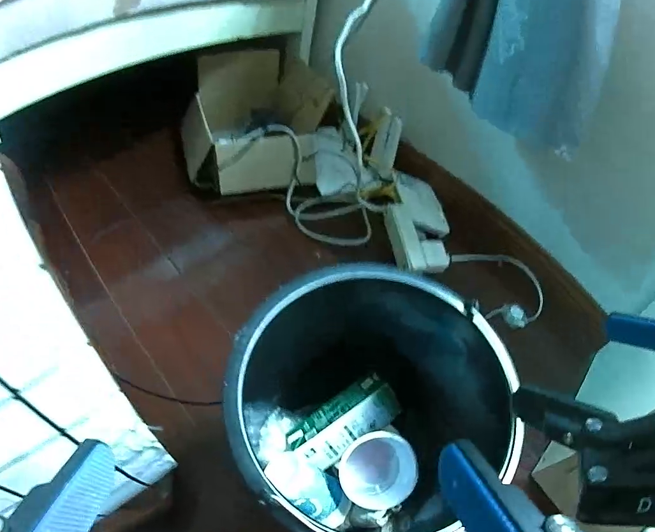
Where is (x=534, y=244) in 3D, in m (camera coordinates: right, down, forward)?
(0.423, -0.058, 0.716)

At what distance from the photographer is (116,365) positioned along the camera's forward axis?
48.2 cm

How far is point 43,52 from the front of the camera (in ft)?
1.415

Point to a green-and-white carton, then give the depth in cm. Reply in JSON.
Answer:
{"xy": [340, 418], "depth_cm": 40.0}

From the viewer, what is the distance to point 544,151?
0.628 m

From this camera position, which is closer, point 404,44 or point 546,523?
point 546,523

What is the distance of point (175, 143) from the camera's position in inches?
33.79

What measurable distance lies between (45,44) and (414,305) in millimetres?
653

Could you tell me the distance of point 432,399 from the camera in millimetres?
396

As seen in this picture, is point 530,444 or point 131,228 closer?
point 530,444

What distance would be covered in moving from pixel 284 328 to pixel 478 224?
1.979 feet

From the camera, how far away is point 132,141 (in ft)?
2.798

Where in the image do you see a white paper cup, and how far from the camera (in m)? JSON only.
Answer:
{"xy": [378, 469], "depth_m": 0.377}

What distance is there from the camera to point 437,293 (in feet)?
1.122

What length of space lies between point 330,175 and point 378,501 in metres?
0.607

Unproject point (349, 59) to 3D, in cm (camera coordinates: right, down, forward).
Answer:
(6.8, -49.7, 84.4)

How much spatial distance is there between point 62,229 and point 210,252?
1.047 ft

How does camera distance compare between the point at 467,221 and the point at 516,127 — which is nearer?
the point at 516,127

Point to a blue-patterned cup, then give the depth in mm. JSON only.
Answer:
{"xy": [307, 487], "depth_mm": 350}

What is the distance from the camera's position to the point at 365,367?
17.19 inches

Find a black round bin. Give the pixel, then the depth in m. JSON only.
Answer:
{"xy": [258, 338], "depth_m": 0.285}
